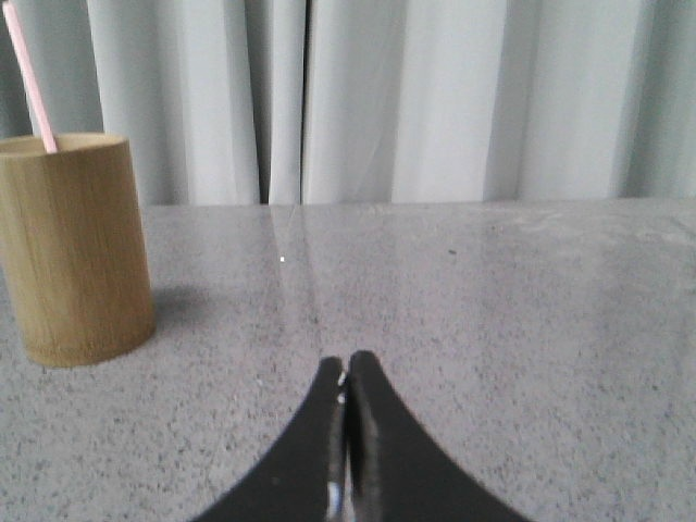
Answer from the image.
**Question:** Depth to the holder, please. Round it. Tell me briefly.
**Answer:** Estimated at 30 cm.

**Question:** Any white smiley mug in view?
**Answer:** No

